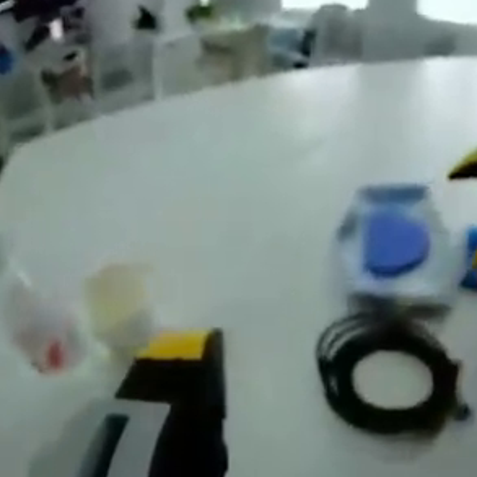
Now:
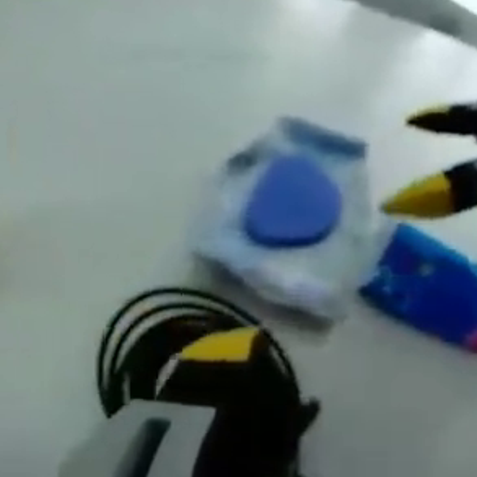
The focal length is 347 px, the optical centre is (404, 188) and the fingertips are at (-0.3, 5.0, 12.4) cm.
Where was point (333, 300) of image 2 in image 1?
[446, 294]
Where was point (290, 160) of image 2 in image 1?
[379, 217]
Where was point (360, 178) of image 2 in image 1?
[431, 210]
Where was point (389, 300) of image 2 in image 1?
out of view
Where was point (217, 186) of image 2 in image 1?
[337, 250]
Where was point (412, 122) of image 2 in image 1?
[457, 175]
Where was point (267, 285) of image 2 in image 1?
[402, 298]
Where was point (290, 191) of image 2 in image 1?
[390, 237]
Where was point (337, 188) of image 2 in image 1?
[420, 223]
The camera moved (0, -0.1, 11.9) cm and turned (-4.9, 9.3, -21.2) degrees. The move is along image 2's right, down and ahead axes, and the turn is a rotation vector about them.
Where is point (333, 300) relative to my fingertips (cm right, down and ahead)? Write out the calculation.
In image 1: (446, 294)
Lens distortion: small
Without the rotation = (446, 294) rotated by (4.9, -9.3, 21.2) degrees = (355, 261)
Parallax in y = 261 - 300 = -39 px
Pixels from centre = 261 - 188 = 73 px
Depth = (focal length × move down - pixels from centre × move ahead) / parallax = (347 × (-0.1) - 73 × 11.9) / (-39) = (-34.7 - 868.7) / (-39) = -903.4 / (-39) = 23.2 cm
Right of the camera ≈ -5.0 cm
Down from the camera ≈ 7.9 cm
From the fingertips = (right, down, depth) - fingertips = (-5.0, 7.9, 23.2) - (-0.3, 5.0, 12.4) = (-4.7, 2.9, 10.8) cm
Between the fingers? no
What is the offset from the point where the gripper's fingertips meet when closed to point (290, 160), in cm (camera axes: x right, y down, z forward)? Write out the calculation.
In image 1: (379, 217)
Lens distortion: too large to triangulate
Depth ≈ 30.6 cm
Right of the camera ≈ -10.5 cm
Down from the camera ≈ -2.6 cm
From the fingertips = (right, down, depth) - fingertips = (-10.5, -2.6, 30.6) - (-0.3, 5.0, 12.4) = (-10.2, -7.6, 18.2) cm
Between the fingers? no
